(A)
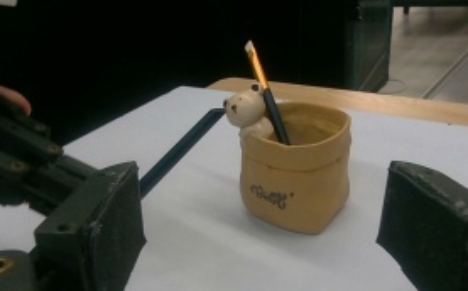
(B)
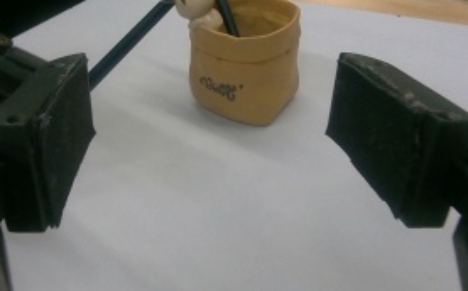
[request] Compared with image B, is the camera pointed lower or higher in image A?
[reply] higher
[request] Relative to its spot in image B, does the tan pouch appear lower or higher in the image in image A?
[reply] lower
